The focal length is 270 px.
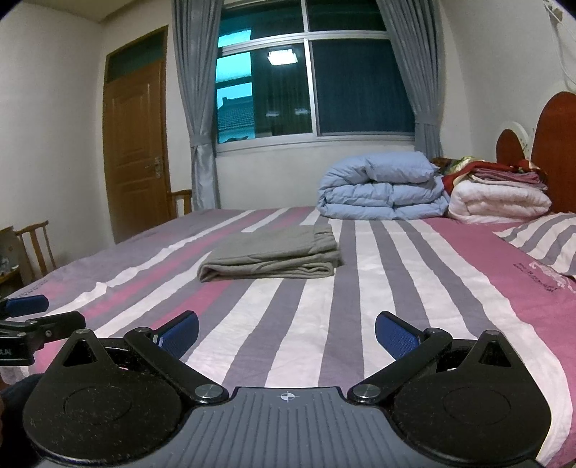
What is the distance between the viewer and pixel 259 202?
78.81 inches

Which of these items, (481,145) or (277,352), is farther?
(481,145)

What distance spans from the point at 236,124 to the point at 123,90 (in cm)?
127.0

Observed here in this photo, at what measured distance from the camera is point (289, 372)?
26.8cm

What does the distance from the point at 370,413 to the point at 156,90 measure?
2.56 m

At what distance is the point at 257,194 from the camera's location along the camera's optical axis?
6.525ft

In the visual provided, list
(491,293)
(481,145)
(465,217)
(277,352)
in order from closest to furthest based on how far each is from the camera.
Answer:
(277,352), (491,293), (465,217), (481,145)

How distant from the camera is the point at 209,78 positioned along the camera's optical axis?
5.573 feet

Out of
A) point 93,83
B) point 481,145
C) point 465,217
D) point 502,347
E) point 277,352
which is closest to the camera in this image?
point 502,347

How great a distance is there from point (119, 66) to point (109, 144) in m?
0.84

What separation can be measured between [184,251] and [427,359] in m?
0.79

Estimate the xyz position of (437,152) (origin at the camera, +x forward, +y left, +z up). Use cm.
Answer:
(157.7, -104.3, 67.6)

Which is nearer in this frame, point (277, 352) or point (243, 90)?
point (277, 352)

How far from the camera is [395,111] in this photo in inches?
67.05

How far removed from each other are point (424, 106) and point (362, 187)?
112.3 cm

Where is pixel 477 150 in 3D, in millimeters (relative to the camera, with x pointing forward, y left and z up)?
(1490, -1372, 715)

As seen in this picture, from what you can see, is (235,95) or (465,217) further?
(235,95)

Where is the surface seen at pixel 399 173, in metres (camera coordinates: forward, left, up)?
(0.934, -0.424, 0.289)

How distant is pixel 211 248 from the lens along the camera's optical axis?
2.559 feet

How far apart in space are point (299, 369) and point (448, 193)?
96.2cm

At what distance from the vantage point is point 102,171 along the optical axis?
2.12m

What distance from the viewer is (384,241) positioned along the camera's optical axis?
685 mm

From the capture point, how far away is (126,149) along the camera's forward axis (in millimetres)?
2023
